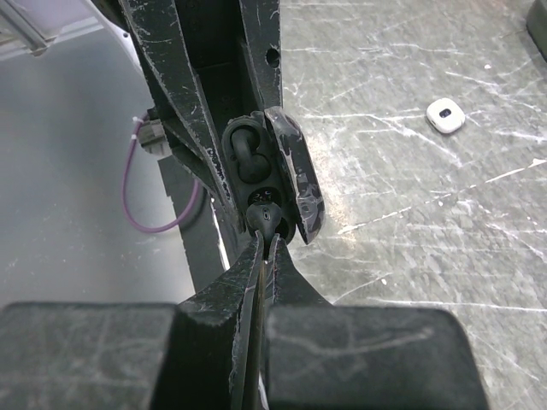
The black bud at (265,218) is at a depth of 6 inches.
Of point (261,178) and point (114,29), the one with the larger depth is point (114,29).
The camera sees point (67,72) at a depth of 24 inches.
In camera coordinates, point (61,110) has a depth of 23 inches.
